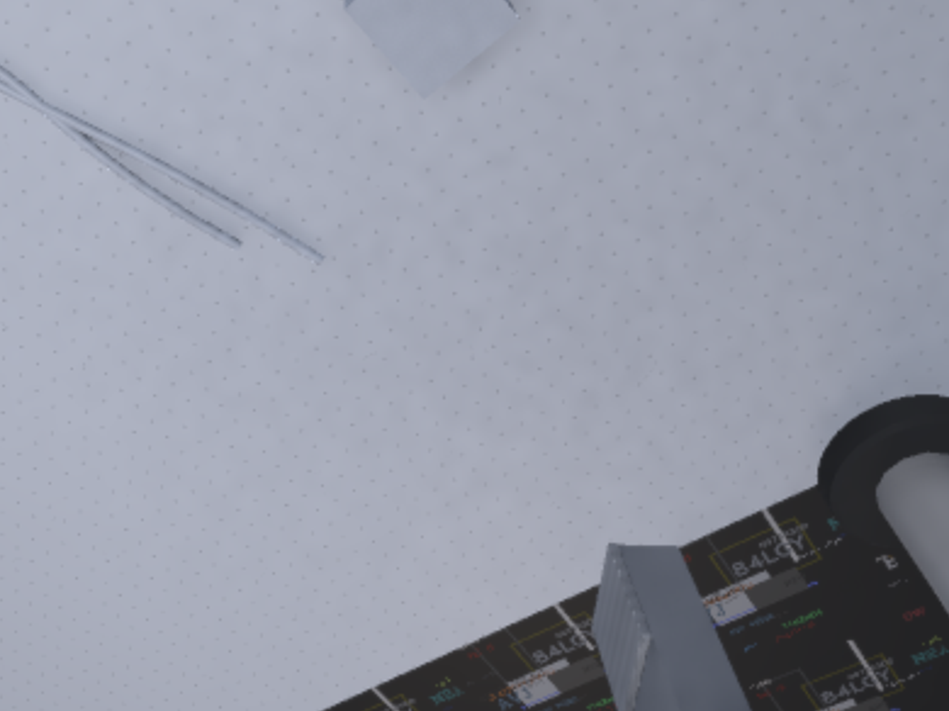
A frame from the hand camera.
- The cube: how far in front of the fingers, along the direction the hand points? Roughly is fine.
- 28 centimeters.
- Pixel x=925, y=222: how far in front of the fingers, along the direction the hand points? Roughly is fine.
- 32 centimeters.
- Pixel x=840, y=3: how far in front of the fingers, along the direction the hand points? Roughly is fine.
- 32 centimeters.
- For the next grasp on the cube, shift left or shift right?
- Right.
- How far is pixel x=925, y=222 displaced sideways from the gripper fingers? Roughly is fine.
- 30 centimeters right.
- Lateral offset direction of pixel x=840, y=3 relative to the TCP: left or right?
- Right.
